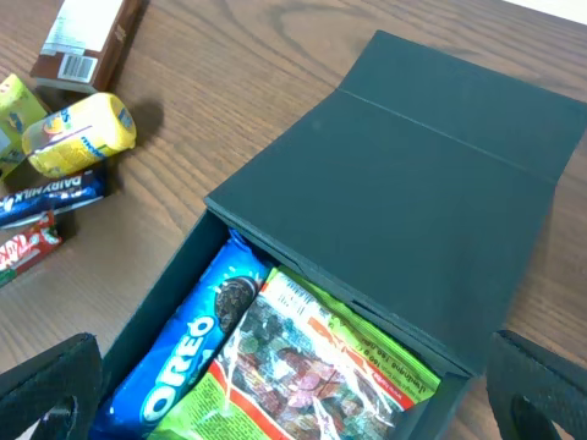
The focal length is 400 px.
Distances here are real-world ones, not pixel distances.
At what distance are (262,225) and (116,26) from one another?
327 mm

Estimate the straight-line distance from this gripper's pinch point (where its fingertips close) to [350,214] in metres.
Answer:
0.189

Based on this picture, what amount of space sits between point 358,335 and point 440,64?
255 millimetres

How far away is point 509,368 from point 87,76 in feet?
1.502

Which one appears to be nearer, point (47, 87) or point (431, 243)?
point (431, 243)

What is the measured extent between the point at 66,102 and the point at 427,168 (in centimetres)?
39.6

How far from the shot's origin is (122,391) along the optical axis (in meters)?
0.278

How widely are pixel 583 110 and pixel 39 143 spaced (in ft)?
1.554

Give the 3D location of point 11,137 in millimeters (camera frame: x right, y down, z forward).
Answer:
(-286, -84, 394)

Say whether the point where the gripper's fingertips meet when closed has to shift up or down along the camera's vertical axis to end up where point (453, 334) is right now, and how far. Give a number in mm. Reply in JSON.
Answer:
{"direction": "down", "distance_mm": 30}

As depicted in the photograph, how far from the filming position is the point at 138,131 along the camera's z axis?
40.9cm

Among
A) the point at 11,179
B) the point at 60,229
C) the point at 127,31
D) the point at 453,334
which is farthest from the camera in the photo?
the point at 127,31

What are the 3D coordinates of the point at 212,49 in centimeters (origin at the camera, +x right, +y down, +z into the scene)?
(-8.8, -18.4, 42.4)

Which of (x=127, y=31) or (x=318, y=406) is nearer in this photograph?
(x=318, y=406)

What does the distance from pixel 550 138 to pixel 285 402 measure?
0.293 m

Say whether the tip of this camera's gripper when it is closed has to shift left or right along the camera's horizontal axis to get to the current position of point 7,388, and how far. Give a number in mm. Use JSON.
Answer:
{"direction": "left", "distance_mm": 49}

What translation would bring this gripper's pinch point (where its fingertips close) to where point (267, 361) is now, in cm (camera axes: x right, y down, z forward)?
(-1.8, 6.9, 19.6)

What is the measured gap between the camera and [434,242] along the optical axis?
264 millimetres

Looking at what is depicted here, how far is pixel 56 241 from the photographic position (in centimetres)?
37.3

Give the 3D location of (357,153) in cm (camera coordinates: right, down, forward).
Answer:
(5.1, -5.3, 31.7)

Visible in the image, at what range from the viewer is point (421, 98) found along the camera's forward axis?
35.6cm

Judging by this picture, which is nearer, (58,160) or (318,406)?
(318,406)

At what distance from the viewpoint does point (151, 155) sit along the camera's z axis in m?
0.396

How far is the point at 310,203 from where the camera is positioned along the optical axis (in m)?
0.279

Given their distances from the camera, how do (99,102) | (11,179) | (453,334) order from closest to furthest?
(453,334)
(99,102)
(11,179)

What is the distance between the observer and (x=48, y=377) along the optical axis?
77 millimetres

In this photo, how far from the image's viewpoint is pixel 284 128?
37.5cm
